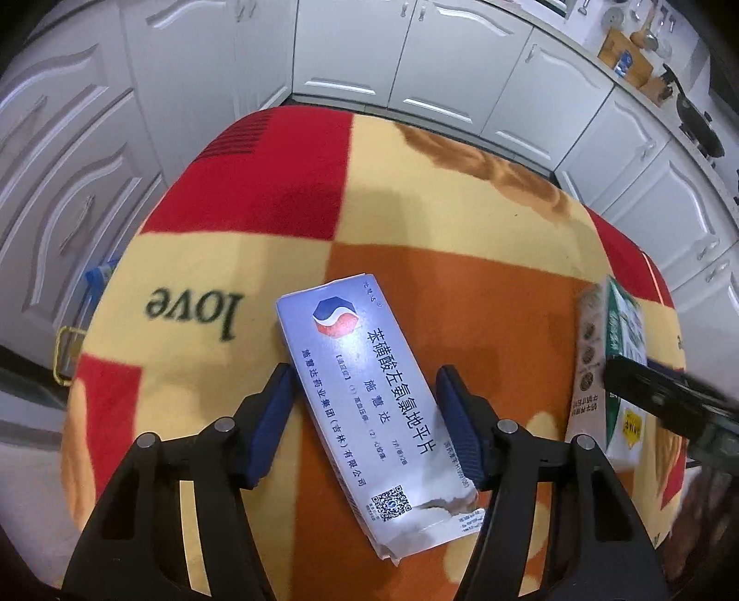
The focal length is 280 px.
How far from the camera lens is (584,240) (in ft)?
0.656

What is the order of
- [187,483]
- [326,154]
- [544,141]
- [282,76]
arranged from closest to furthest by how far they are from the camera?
[187,483] → [326,154] → [282,76] → [544,141]

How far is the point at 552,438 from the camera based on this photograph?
0.120m

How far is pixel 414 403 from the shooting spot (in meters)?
0.103

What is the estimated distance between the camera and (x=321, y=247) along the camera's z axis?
14.8 centimetres

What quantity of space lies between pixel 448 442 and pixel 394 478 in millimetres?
25

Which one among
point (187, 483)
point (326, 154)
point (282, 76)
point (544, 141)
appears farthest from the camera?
point (544, 141)

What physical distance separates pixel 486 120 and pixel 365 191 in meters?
1.267

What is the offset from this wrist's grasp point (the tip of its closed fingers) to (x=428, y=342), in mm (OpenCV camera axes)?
(31, -15, 5)

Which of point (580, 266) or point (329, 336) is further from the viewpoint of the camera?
point (580, 266)

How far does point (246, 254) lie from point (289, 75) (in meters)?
1.269

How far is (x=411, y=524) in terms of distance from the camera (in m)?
0.082

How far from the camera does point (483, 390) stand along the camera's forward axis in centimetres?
12.8

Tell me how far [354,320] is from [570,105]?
1.442 metres

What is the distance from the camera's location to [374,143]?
0.196 metres

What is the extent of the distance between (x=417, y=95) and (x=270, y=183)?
3.959 feet

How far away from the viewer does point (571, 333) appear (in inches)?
6.04

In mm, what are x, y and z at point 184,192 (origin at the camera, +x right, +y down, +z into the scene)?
(-120, -73, 151)

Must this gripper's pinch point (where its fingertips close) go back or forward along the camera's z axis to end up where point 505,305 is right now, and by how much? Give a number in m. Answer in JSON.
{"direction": "forward", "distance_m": 0.022}

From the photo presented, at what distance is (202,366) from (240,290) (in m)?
0.042

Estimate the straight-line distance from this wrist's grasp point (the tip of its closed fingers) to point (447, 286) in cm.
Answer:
6.5

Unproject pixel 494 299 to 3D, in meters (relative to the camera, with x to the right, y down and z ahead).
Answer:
(0.074, -0.001, 0.152)

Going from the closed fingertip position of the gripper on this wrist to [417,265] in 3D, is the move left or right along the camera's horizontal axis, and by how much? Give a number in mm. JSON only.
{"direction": "right", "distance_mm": 29}

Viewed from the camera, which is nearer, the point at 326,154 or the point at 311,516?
the point at 311,516

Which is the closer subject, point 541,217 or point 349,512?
point 349,512

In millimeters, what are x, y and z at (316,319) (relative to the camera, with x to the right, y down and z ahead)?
(-20, 7, 113)

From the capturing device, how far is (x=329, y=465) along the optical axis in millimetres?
105
